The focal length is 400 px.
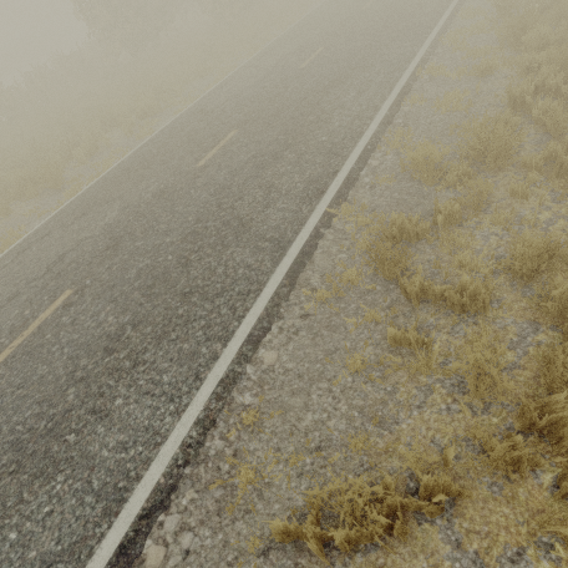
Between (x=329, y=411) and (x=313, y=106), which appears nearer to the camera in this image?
(x=329, y=411)

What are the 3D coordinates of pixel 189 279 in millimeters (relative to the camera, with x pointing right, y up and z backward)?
(-1436, 37, -6205)

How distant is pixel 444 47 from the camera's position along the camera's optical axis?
446 inches

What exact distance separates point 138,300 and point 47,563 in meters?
3.51

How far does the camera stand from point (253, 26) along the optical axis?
20596mm

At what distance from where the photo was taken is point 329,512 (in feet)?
10.8

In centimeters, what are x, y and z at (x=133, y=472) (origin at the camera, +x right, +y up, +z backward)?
(-155, -196, -397)

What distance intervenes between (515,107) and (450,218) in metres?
3.58

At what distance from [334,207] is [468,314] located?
3121 millimetres

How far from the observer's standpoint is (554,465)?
10.1 feet

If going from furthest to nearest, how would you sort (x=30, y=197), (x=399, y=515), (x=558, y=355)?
1. (x=30, y=197)
2. (x=558, y=355)
3. (x=399, y=515)

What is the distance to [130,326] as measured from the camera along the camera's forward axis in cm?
572

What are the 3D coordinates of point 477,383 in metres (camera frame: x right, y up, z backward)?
(1.80, -0.93, -3.57)

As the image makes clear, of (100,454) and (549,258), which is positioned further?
(549,258)

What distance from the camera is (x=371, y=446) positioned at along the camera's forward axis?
3.54 metres

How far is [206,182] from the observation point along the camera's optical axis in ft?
28.4

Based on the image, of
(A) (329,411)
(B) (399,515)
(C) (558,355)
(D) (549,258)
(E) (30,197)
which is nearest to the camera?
(B) (399,515)

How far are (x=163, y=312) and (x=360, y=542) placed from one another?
4.00 metres

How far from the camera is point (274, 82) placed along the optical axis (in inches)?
497

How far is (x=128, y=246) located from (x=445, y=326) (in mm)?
5720

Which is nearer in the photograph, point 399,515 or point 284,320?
point 399,515

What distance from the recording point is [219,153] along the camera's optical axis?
9.62 m

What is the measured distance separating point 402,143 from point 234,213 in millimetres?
3558
